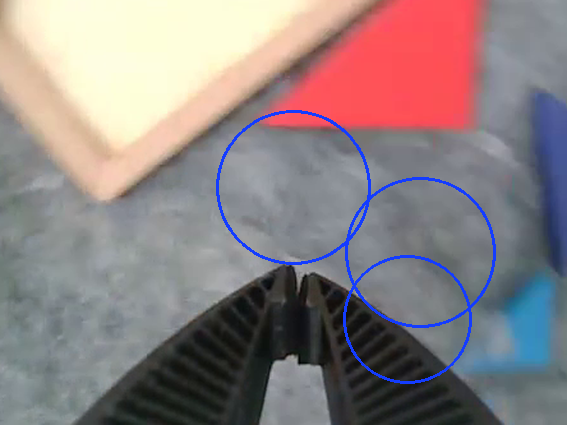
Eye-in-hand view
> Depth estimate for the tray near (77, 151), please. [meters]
0.186 metres.
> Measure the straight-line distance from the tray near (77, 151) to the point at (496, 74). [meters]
0.139 metres.
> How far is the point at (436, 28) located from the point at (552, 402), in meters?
0.145 metres.
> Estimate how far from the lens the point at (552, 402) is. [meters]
0.211 metres.
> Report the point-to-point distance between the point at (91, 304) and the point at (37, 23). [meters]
0.091 metres.
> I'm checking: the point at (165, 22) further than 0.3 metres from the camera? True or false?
False.
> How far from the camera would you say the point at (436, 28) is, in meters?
0.182 metres.
